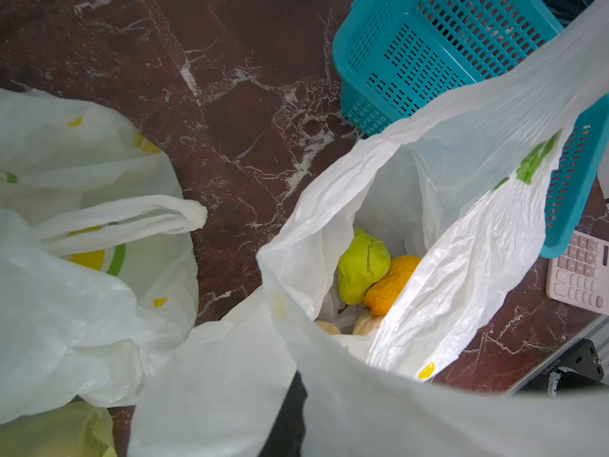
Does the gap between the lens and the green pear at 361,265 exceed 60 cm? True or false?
false
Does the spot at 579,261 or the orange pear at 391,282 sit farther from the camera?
The spot at 579,261 is the farther one.
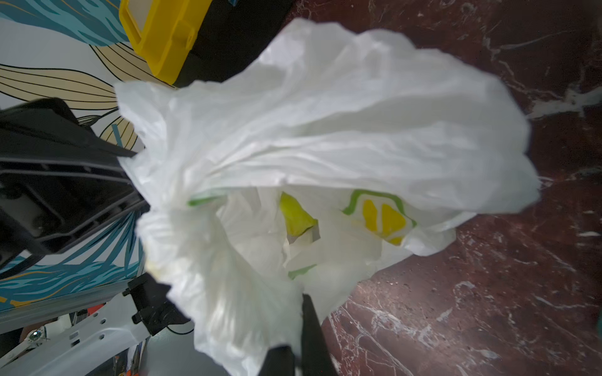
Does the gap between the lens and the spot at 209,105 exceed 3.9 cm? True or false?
true
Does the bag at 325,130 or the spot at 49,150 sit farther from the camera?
The spot at 49,150 is the farther one.
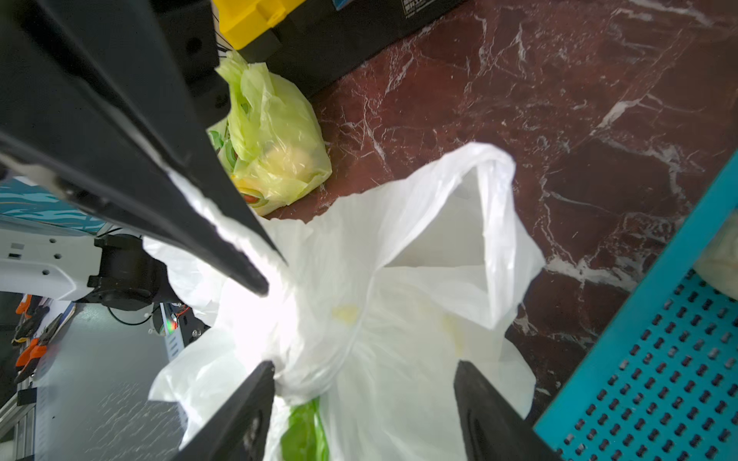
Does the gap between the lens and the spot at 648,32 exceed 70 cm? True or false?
false
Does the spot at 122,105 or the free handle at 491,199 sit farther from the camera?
The free handle at 491,199 is the farther one.
